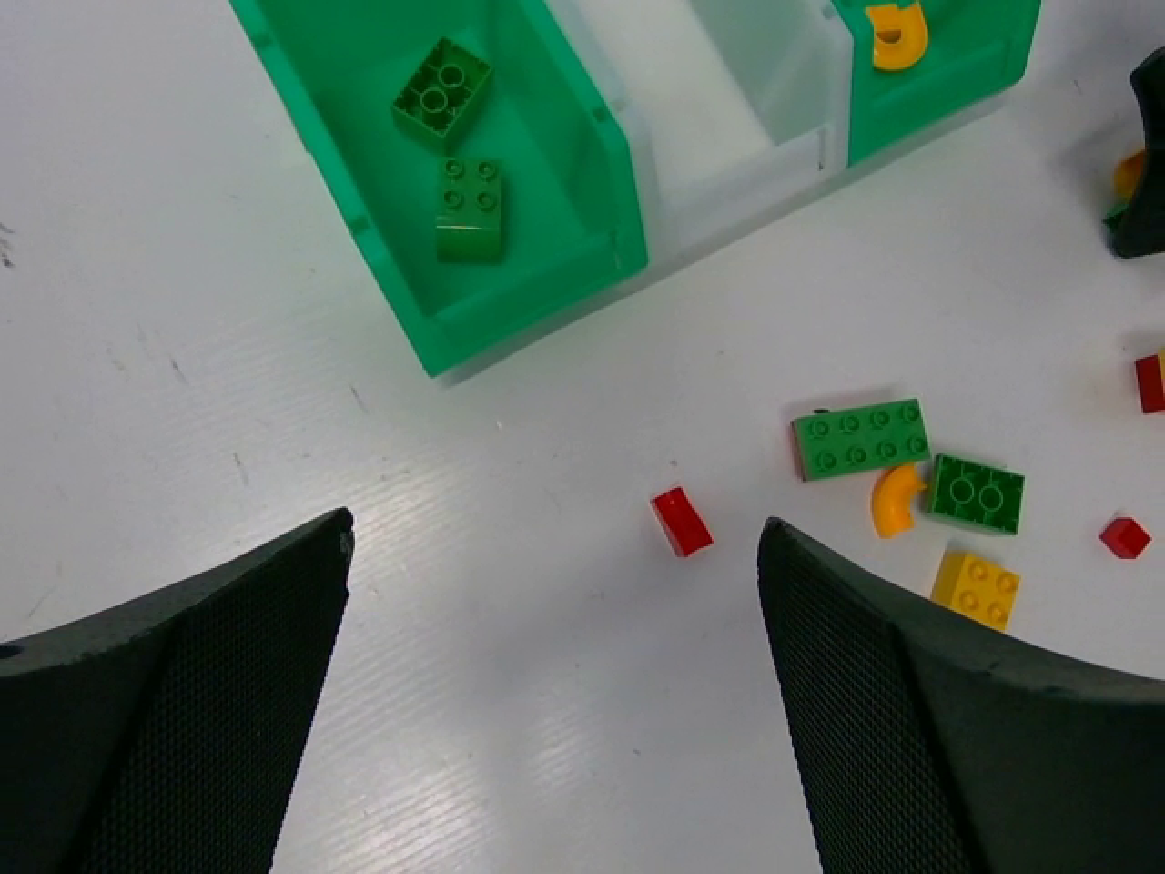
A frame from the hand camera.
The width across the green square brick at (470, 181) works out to 0.03 metres.
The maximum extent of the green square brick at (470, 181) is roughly 0.05 metres.
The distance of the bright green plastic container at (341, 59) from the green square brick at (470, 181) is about 0.09 metres.
